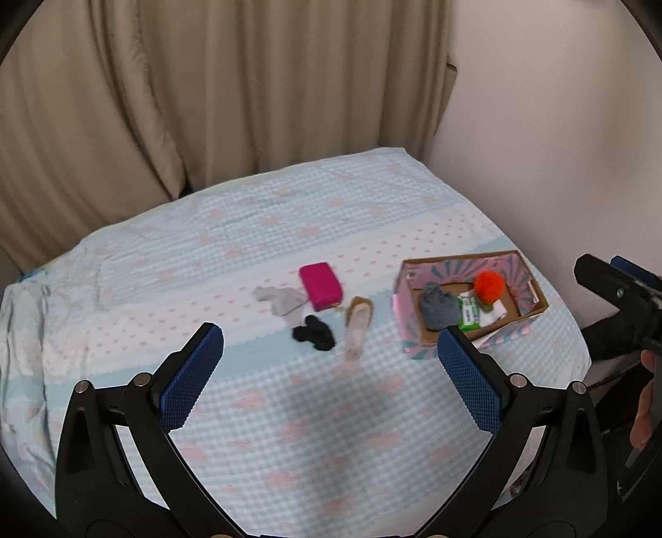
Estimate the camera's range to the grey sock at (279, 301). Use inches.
It's 21 inches away.
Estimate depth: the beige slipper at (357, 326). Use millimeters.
Roughly 487 millimeters.
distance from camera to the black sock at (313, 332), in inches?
Approximately 19 inches.
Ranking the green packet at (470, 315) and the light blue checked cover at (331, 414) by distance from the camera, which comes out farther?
That would be the green packet.
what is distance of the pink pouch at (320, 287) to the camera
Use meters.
I'd say 0.54 meters.
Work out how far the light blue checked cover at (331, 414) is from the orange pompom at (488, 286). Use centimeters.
Just about 42 centimeters.
